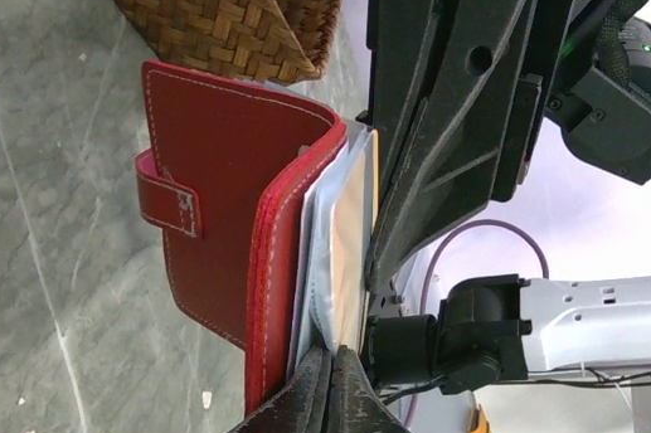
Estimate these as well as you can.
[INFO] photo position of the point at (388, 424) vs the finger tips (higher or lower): lower
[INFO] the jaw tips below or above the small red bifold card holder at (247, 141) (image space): below
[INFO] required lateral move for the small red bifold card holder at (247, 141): left
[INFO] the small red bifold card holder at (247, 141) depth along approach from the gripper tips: 6 centimetres
